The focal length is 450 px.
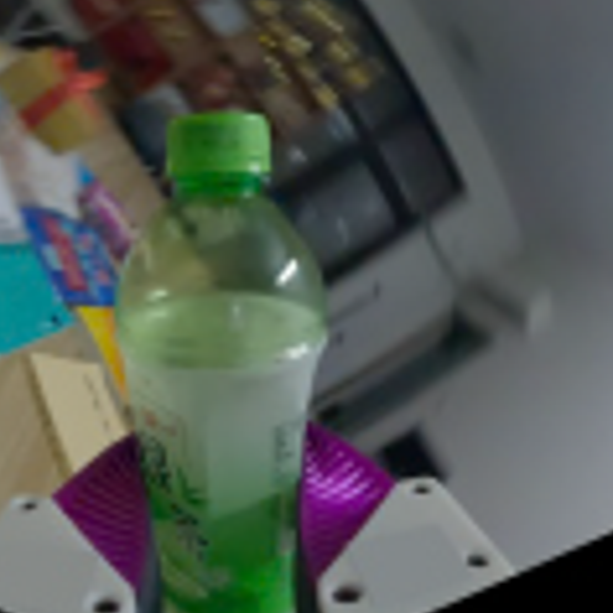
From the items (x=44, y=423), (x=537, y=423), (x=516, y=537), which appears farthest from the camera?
(x=537, y=423)

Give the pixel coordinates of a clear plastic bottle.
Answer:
(220, 397)

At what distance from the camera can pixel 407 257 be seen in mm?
3756

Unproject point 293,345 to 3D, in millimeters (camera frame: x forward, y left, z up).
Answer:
(102, 3, -9)

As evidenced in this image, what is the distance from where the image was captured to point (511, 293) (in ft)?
11.839

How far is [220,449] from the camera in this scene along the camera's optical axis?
0.339 ft

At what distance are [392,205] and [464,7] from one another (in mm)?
1679

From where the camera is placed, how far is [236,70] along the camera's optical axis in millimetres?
2844

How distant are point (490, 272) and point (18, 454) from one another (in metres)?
4.167

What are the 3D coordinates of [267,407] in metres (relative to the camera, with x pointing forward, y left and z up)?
(0.103, 0.008, -0.024)

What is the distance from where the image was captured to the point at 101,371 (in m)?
0.559

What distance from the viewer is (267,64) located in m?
2.883

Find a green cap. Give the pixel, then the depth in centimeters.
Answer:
(225,148), 10.0 centimeters

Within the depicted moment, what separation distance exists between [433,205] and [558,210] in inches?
44.32

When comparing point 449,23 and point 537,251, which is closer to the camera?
point 449,23

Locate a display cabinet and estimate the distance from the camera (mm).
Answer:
(314, 85), 3022 mm

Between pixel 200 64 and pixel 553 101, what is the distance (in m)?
2.526

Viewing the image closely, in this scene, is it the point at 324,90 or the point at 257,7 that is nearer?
the point at 257,7

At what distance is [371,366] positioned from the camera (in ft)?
13.254

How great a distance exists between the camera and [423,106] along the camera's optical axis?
10.904 ft
